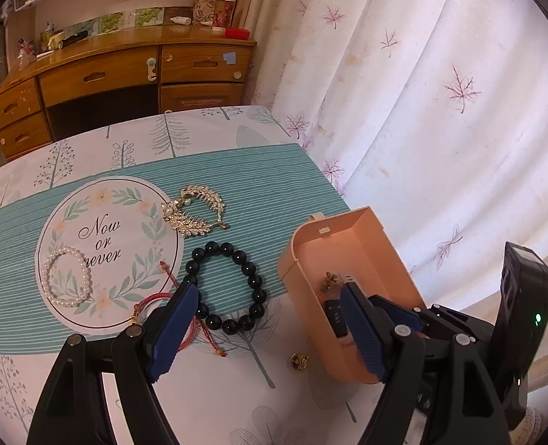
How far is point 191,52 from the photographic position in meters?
0.601

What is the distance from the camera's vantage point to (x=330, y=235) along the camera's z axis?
0.291 meters

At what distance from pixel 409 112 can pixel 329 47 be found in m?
0.271

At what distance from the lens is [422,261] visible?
372 millimetres

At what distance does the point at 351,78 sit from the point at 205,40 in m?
0.556

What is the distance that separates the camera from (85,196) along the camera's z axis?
0.227m

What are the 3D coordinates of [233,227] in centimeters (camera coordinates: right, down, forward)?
(-4.8, 0.6, 26.4)

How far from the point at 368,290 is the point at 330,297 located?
0.058 meters

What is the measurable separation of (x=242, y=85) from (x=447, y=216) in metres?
0.844

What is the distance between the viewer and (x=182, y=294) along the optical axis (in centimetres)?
9.7

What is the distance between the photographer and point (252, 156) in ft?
1.138

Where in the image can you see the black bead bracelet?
[227,286]

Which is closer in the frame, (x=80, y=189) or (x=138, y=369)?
(x=138, y=369)

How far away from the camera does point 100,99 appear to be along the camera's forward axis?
1.848 ft

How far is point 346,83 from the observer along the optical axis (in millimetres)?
398

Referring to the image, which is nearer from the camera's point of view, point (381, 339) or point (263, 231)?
point (381, 339)

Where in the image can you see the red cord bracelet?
(153, 297)

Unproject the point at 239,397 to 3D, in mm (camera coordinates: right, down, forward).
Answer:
(-31, 158, 160)

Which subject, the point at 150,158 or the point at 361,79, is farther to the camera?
the point at 361,79
